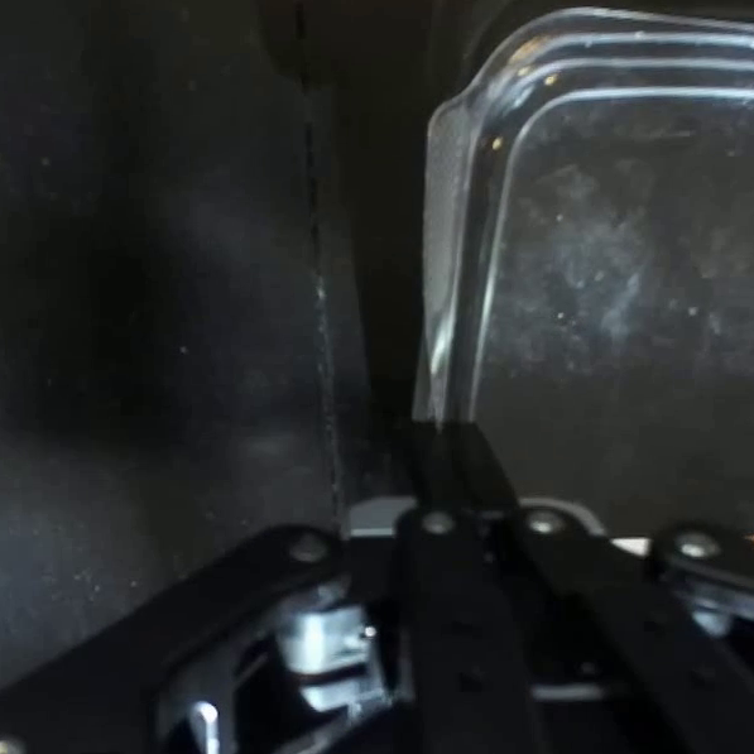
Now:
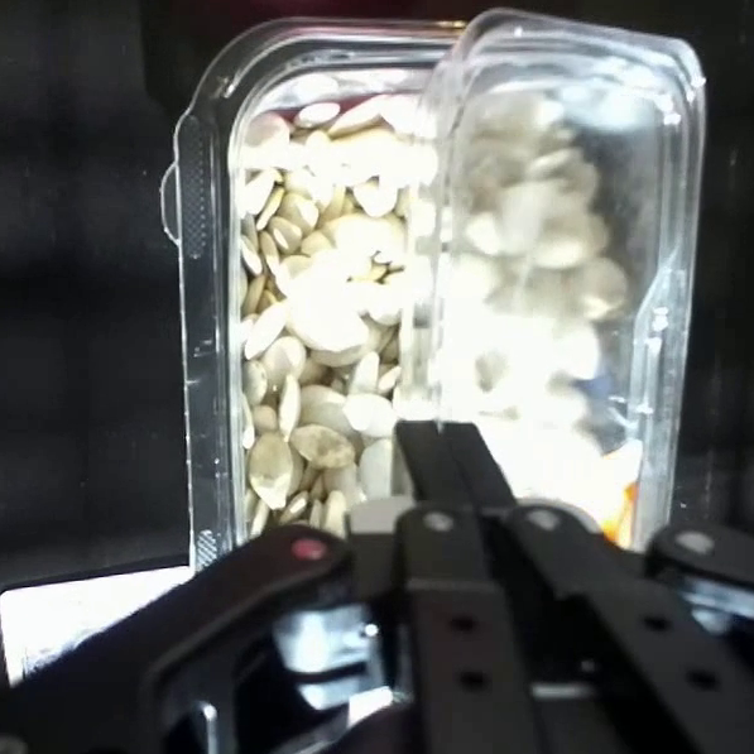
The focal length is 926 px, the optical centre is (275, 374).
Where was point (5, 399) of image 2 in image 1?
out of view
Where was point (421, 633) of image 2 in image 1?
on the gripper
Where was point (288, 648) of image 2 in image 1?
moved
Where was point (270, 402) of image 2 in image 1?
out of view
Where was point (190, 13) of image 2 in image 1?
out of view
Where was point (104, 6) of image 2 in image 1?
out of view
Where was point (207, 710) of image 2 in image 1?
on the gripper
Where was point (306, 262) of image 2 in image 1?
out of view
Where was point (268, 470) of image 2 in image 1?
out of view
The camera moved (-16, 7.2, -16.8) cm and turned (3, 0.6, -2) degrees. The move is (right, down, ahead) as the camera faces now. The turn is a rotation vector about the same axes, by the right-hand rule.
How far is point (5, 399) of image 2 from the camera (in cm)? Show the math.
Same point in image 1: out of view, so can't triangulate
Depth by eye ≈ 29.2 cm
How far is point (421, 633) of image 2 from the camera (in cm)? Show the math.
Same point in image 1: it moves with the camera, so can't triangulate
Depth by eye ≈ 9.6 cm
